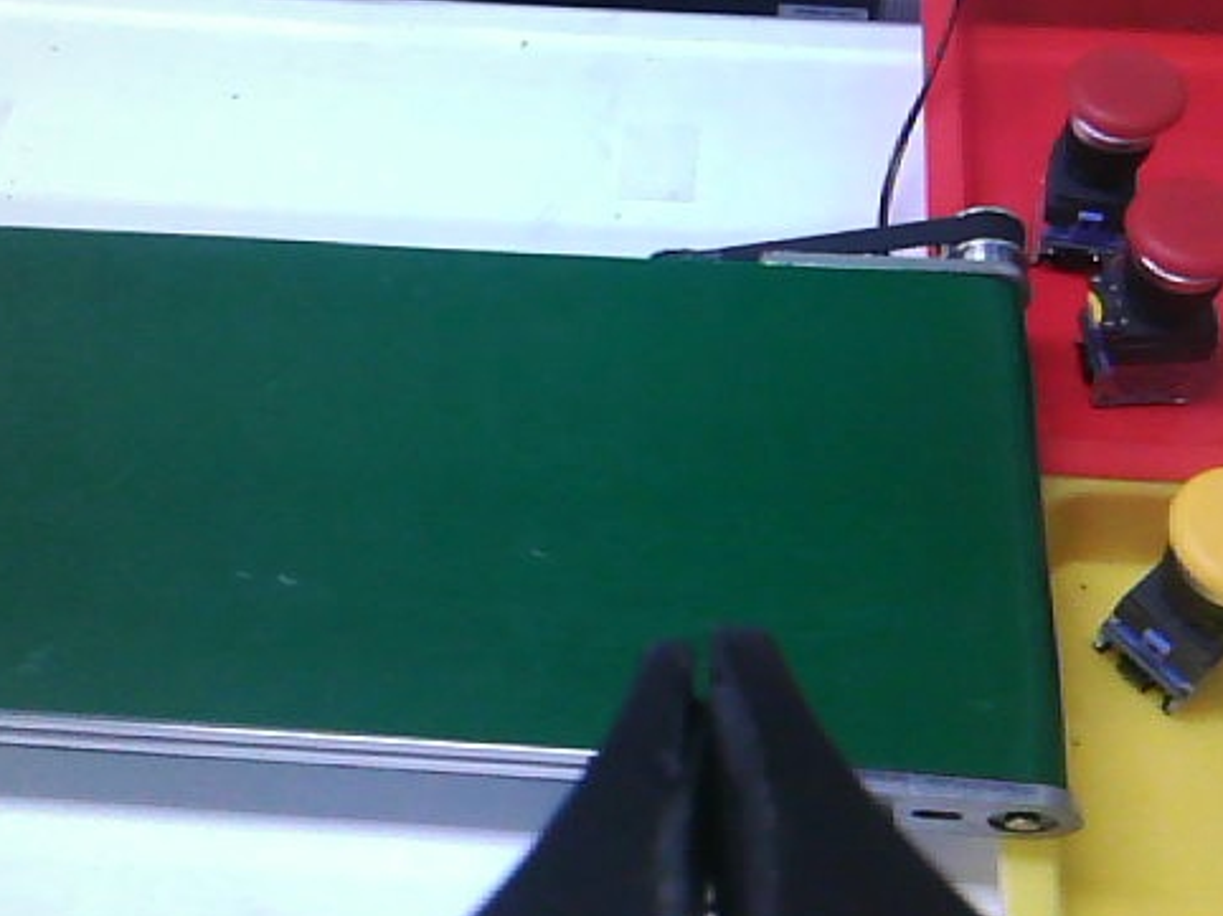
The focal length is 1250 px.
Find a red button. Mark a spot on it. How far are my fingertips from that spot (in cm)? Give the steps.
Where the fingertips would meet: pixel (727, 737), depth: about 11.7 cm
Red button: pixel (1127, 92), depth: about 39.5 cm
Forward = object depth - fingertip depth = 39.5 - 11.7 = 27.8 cm
Right of the fingertips: about 13.3 cm
Down from the fingertips: about -12.7 cm
Total distance = sqrt(forward^2 + right^2 + down^2) = sqrt(27.8^2 + 13.3^2 + (-12.7)^2) = 33.3 cm
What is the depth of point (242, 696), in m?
0.30
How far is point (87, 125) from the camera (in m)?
0.50
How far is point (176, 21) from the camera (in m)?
0.54
